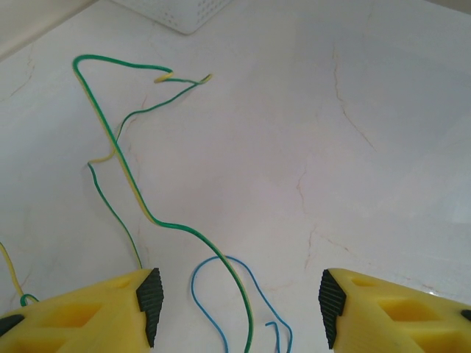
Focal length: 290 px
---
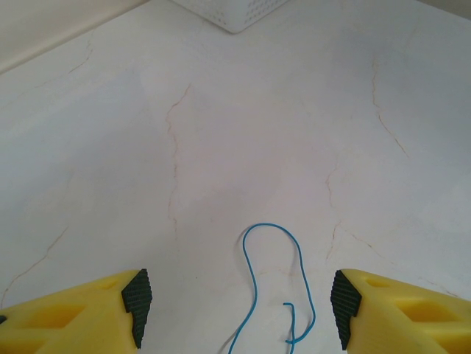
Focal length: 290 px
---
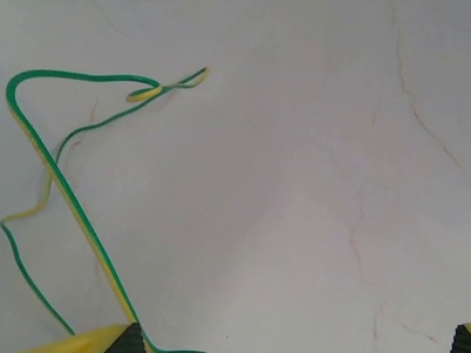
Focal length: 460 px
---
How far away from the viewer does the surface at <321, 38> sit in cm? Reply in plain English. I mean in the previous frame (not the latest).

Looks like 44.1 cm.

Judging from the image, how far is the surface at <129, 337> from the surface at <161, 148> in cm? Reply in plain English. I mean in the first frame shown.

That's roughly 27.4 cm.

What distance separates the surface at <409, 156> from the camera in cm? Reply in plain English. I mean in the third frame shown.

32.8 cm from the camera.

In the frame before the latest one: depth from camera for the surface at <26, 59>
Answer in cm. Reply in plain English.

It's about 43.1 cm away.

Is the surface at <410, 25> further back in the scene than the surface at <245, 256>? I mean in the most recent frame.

yes

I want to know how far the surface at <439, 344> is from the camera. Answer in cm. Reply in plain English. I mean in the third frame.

26.3 cm or so.

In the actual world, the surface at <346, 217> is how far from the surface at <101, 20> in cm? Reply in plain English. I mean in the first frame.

~45.3 cm

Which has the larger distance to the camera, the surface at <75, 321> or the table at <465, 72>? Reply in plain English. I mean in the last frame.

The table at <465, 72> is the farther one.

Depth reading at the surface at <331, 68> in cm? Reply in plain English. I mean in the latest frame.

Depth: 37.3 cm.

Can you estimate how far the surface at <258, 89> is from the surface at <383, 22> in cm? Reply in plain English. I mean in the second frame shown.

25.7 cm

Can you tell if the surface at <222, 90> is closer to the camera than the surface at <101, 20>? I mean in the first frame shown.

yes

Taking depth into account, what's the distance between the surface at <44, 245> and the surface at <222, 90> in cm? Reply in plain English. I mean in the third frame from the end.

26.2 cm

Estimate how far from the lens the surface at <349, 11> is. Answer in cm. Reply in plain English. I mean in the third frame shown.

I'd estimate 40.4 cm.

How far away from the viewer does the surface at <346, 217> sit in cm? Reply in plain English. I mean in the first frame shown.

The depth is 28.7 cm.

